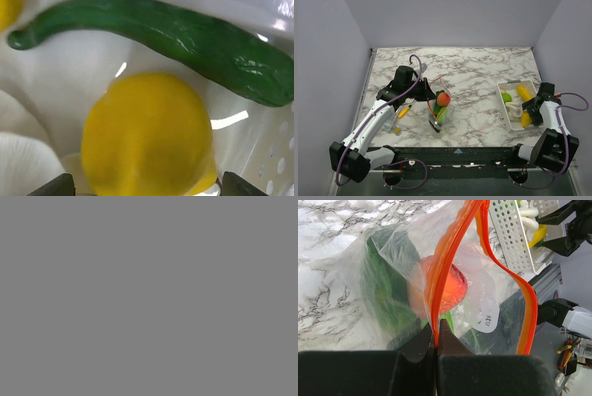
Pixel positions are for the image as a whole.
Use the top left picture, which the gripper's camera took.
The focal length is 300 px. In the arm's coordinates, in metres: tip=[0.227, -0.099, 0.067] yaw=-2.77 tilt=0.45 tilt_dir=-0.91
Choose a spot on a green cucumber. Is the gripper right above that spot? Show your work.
Green cucumber: at (173, 31)
Spot straight below the gripper: (147, 179)
Gap right in the image: about 0.010 m
Gap up in the image: about 0.068 m
Image right, in the arm's axes = (cos(yaw), sin(yaw)) = (cos(-2.77), sin(-2.77)) = (-0.932, -0.363)
Image up, in the arm's axes = (-sin(yaw), cos(yaw)) = (0.363, -0.932)
Move = gap right * image right + gap up * image up = 0.010 * (-0.932, -0.363) + 0.068 * (0.363, -0.932) = (0.015, -0.067) m
Target = tip + move = (0.227, -0.099) + (0.015, -0.067) = (0.242, -0.166) m
Length of the move = sqrt(0.015^2 + (-0.067)^2) = 0.069 m
Lined up (within 0.02 m)? 0.069 >= 0.02, so no
